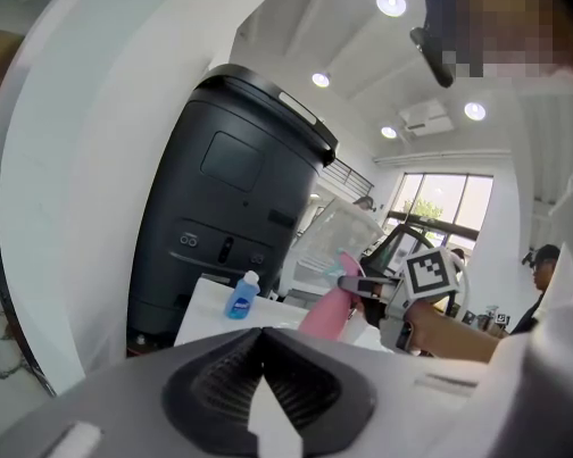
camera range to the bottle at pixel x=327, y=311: 301mm
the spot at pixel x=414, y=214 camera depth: 5043mm
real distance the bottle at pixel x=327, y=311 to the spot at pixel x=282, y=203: 364mm
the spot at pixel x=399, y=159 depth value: 5294mm
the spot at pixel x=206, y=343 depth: 71mm
